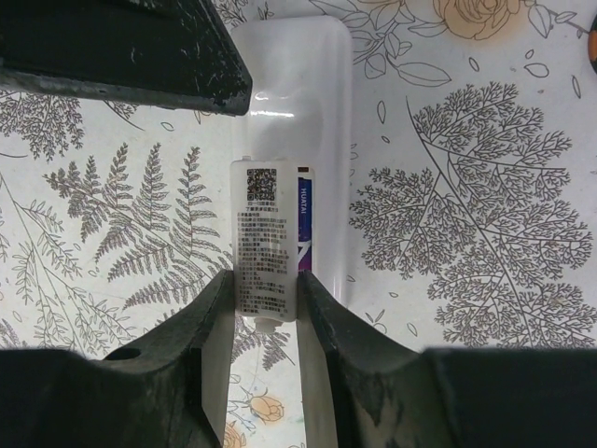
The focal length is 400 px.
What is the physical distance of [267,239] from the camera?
13.9 centimetres

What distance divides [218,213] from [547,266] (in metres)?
0.145

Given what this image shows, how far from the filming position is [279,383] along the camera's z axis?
213 mm

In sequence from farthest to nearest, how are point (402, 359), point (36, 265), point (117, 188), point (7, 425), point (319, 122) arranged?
point (36, 265), point (117, 188), point (319, 122), point (402, 359), point (7, 425)

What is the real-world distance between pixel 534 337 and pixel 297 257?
0.393 ft

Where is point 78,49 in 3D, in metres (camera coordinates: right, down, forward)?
(-0.051, -0.041, 0.090)

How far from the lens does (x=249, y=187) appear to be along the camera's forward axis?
5.42 inches

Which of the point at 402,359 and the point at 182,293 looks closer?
the point at 402,359

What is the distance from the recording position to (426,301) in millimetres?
187

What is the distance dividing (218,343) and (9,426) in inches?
2.59

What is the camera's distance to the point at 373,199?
0.179 m

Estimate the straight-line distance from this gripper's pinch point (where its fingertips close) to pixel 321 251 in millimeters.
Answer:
38

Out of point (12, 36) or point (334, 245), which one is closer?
point (12, 36)

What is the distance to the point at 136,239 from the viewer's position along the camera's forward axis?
0.204m

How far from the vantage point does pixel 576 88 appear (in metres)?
0.156

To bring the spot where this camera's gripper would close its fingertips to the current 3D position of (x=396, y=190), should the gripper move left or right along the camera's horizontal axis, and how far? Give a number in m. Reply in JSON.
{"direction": "right", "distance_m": 0.054}

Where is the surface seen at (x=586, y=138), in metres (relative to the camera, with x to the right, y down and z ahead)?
(0.108, -0.032, 0.159)

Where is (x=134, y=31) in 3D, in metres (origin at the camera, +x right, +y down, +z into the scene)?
(-0.041, -0.049, 0.099)

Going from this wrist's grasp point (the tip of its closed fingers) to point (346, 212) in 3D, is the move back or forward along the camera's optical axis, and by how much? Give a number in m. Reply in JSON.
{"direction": "forward", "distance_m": 0.033}

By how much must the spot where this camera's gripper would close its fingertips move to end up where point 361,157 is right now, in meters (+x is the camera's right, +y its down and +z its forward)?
(0.039, -0.048, 0.026)

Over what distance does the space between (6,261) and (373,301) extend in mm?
210

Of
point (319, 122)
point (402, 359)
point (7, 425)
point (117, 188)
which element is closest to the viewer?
point (7, 425)

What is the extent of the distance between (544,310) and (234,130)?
0.156 m

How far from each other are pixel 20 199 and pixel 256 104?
0.480ft

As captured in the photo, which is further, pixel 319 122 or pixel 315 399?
pixel 319 122

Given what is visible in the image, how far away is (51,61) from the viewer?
0.085 m

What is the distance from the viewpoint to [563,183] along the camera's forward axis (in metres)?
0.165
